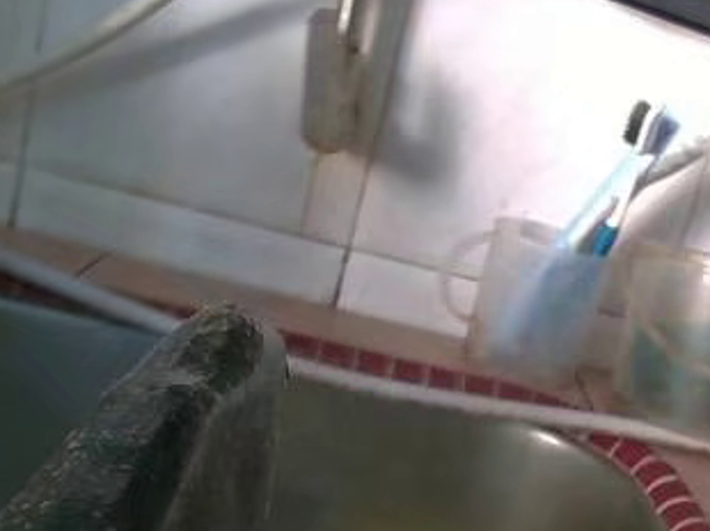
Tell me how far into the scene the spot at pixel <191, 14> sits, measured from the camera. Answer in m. Depth: 0.521 meters.
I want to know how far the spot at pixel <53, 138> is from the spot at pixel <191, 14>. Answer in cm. Around 10.5 centimeters.
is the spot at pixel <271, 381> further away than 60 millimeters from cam Yep.
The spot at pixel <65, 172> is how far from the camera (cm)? 54.4 centimeters.
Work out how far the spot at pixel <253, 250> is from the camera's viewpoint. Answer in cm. Roughly 55.0 centimeters from the viewpoint.
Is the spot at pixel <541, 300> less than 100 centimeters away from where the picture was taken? Yep.
